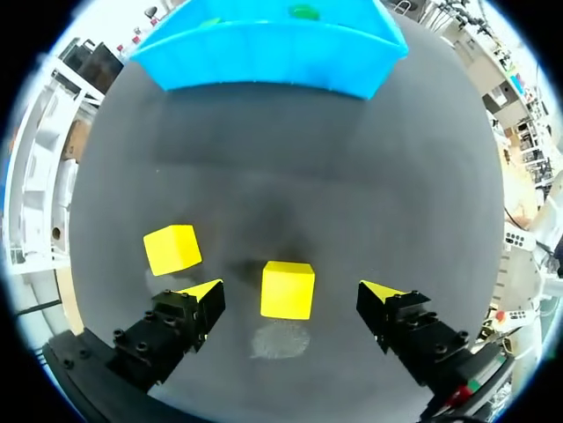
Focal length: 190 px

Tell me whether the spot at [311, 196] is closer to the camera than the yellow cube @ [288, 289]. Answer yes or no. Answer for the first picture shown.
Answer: No.
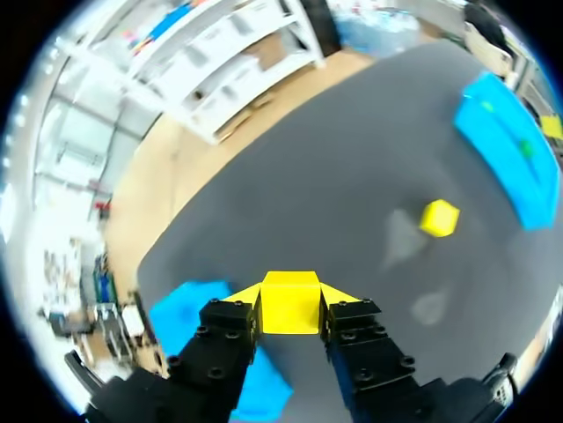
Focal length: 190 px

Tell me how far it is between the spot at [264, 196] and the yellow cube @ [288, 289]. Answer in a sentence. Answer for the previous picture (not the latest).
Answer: The actual distance between the spot at [264, 196] and the yellow cube @ [288, 289] is close to 2.7 inches.
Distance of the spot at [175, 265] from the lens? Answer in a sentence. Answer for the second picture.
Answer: The spot at [175, 265] sits 12.2 inches from the camera.
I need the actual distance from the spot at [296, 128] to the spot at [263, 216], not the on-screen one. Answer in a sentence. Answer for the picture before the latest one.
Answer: Taking depth into account, the spot at [296, 128] and the spot at [263, 216] are 3.0 inches apart.
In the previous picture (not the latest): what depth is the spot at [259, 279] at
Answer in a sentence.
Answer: The camera sees the spot at [259, 279] at a depth of 5.2 inches.
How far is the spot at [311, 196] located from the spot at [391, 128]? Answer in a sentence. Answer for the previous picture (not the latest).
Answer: Measured point to point, the spot at [311, 196] and the spot at [391, 128] are 4.1 inches apart.
